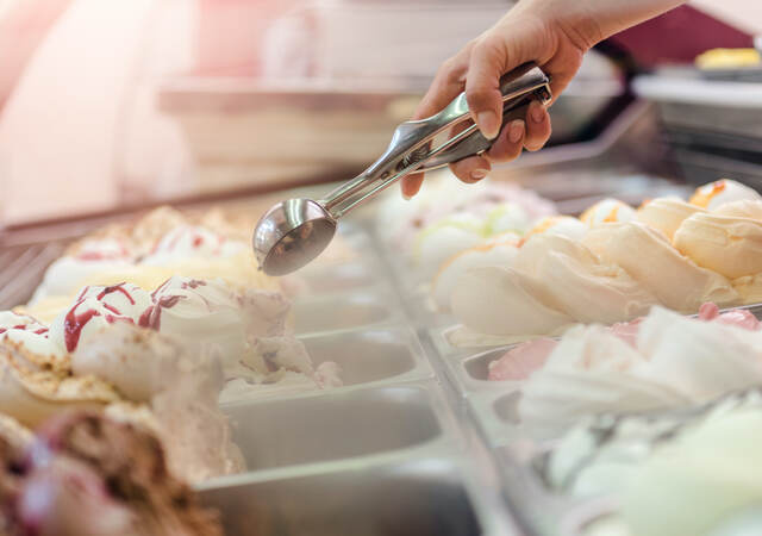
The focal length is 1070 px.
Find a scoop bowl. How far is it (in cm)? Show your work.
Location: (292, 235)
Endpoints: (257, 260), (328, 211)
Span in the image = sqrt((328 - 257)^2 + (260 - 211)^2) = 86 px
True span ≈ 5.5 cm
Depth = focal length * true span / span in the image = 1070 * 5.5 / 86 = 68.4 cm
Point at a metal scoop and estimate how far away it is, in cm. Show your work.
Location: (400, 159)
Endpoints: (257, 256), (543, 73)
Span in the image = sqrt((543 - 257)^2 + (256 - 73)^2) = 340 px
True span ≈ 22.0 cm
Depth = focal length * true span / span in the image = 1070 * 22.0 / 340 = 69.2 cm
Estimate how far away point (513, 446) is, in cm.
55.1
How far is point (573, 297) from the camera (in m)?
0.678
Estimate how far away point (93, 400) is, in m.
0.563
